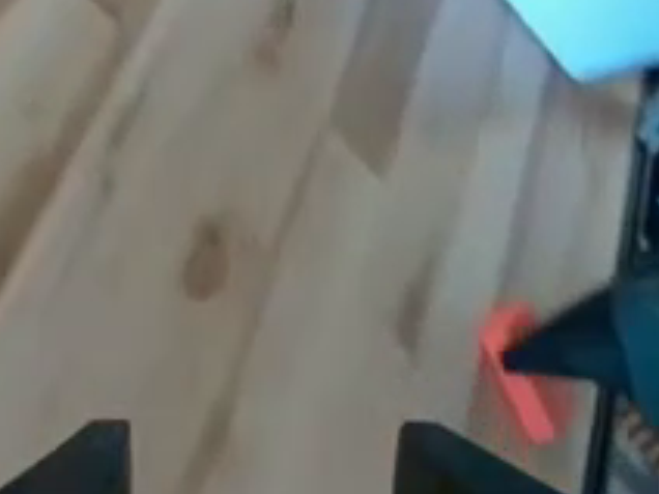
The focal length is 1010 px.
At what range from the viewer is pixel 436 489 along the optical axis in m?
0.093

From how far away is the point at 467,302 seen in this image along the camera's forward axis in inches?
19.38

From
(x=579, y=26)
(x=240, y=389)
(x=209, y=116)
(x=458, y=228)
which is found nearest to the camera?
(x=240, y=389)

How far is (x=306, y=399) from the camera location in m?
0.394

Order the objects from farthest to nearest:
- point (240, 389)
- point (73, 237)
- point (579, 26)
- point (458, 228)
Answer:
1. point (579, 26)
2. point (458, 228)
3. point (240, 389)
4. point (73, 237)

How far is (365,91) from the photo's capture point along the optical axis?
1.562 ft

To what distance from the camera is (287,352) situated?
39.3 cm

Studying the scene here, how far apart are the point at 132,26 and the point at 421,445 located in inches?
12.03

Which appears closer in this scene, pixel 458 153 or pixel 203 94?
pixel 203 94

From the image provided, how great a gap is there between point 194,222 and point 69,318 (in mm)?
71

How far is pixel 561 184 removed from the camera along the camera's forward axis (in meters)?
0.590

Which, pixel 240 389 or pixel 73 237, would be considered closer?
pixel 73 237

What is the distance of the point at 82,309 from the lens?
1.073ft

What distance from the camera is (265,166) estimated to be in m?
0.412

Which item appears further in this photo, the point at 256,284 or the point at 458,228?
the point at 458,228

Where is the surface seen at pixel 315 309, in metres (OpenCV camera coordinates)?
(-0.007, 0.025, 0.412)

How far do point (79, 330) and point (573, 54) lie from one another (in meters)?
0.391

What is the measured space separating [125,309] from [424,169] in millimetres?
200

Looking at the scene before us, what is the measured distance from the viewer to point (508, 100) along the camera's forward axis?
0.572 metres

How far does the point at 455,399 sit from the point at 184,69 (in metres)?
0.193

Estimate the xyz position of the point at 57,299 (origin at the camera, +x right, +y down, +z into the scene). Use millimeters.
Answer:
(-89, 17, 321)

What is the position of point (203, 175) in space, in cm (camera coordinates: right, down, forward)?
(-4.9, -2.7, 38.4)

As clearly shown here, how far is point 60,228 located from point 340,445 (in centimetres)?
14.6
